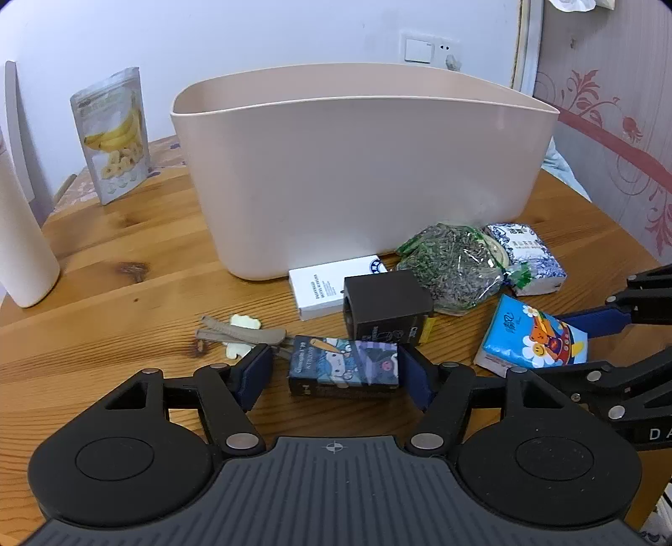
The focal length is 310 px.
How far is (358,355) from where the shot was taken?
0.443ft

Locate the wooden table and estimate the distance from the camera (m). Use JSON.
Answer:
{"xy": [126, 252], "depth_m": 0.240}

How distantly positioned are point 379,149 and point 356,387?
11.7cm

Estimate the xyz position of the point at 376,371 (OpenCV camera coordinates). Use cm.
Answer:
(1.8, 4.2, 13.0)

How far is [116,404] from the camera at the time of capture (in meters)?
0.070

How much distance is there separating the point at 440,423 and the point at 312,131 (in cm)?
12.9

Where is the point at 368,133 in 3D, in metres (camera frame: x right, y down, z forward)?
(0.017, -0.070, 0.144)

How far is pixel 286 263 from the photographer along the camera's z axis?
0.640 ft

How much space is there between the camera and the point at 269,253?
0.607 ft

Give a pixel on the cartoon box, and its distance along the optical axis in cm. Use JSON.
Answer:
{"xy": [344, 368], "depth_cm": 13.0}

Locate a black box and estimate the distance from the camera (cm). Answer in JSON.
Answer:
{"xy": [386, 307], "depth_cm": 15.0}

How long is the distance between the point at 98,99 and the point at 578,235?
55.8 cm

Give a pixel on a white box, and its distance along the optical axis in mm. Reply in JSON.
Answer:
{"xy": [332, 286], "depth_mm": 189}

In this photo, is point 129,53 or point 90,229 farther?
point 129,53

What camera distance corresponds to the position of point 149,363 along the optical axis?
0.527ft

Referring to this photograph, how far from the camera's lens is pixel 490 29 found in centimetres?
54.6

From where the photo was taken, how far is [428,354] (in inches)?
6.64

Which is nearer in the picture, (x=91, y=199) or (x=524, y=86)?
(x=91, y=199)

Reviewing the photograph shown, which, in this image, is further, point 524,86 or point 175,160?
point 524,86

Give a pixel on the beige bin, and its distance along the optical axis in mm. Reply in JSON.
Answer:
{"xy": [356, 168], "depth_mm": 158}

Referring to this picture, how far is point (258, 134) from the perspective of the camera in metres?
0.129

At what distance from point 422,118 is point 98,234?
32.5 cm

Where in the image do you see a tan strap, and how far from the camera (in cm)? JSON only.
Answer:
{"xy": [240, 334], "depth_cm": 17.0}
